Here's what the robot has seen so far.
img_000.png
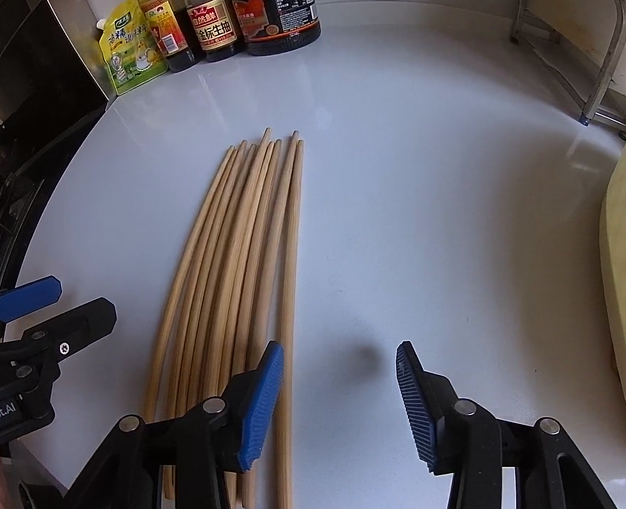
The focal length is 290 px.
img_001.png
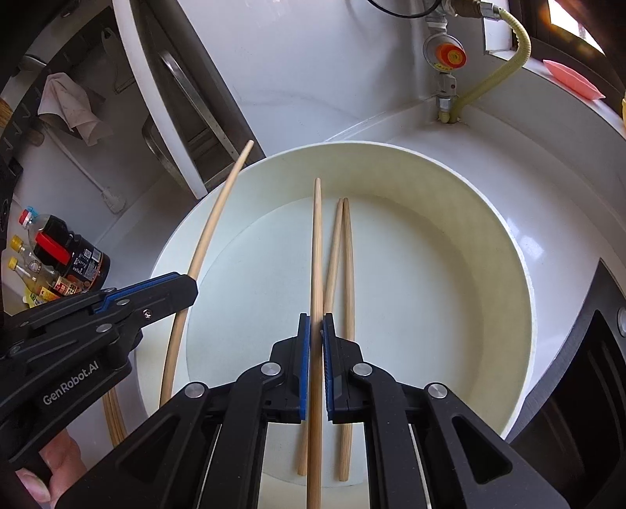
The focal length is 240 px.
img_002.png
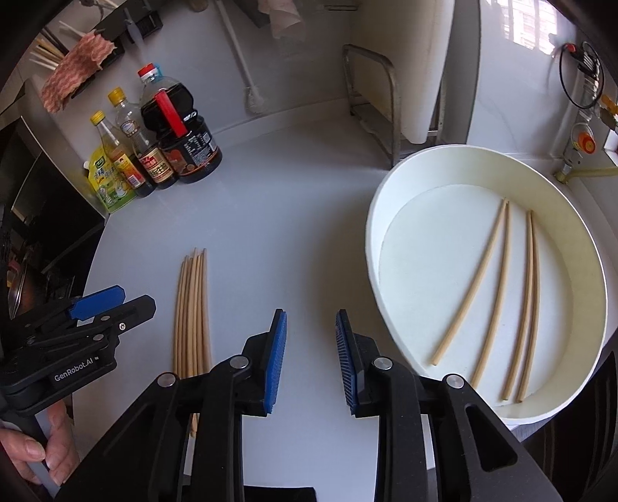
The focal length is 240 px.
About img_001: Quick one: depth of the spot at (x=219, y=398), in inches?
2.7 inches

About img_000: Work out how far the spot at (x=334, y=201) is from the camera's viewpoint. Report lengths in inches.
6.9 inches

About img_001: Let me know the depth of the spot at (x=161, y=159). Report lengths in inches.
8.2 inches

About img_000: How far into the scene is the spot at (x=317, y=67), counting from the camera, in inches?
10.5 inches

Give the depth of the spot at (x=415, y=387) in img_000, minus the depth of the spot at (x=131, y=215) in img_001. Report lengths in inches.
-12.7 inches

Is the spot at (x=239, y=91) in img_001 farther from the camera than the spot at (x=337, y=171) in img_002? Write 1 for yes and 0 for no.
0

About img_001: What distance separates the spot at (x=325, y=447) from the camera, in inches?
5.2 inches

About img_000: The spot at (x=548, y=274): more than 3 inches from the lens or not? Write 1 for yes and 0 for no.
1

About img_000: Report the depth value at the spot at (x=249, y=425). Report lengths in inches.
2.8 inches

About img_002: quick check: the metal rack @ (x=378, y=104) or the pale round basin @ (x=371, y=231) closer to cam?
the pale round basin

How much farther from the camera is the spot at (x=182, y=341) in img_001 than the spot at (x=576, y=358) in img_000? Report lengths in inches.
4.0 inches

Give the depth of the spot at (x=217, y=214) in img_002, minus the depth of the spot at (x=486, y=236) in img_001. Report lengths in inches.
8.7 inches

